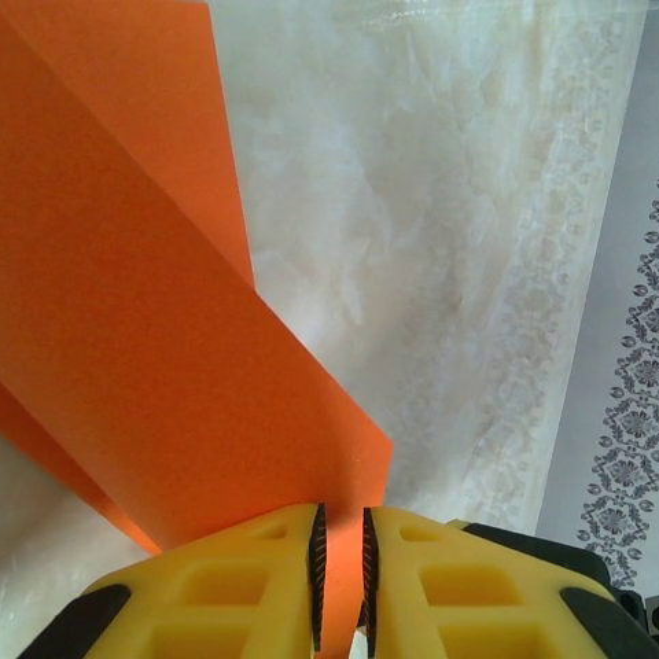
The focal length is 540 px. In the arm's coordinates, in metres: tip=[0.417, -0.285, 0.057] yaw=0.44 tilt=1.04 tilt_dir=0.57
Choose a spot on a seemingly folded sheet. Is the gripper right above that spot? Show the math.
Seemingly folded sheet: pixel (89, 302)
Spot straight below the gripper: (337, 527)
Gap right in the image ≈ -0.024 m
Gap up in the image ≈ 0.043 m
Image right, in the arm's axes = (cos(yaw), sin(yaw)) = (cos(0.44), sin(0.44)) = (0.905, 0.426)
Image up, in the arm's axes = (-sin(yaw), cos(yaw)) = (-0.426, 0.905)
Move = gap right × image right + gap up × image up = -0.024 × (0.905, 0.426) + 0.043 × (-0.426, 0.905) = (-0.040, 0.029) m
New position = tip + move = (0.417, -0.285) + (-0.040, 0.029) = (0.377, -0.256) m
Length of the move = √((-0.040)² + 0.029²) = 0.049 m
Lined up (within 0.02 m)? 0.049 ≥ 0.02, so no
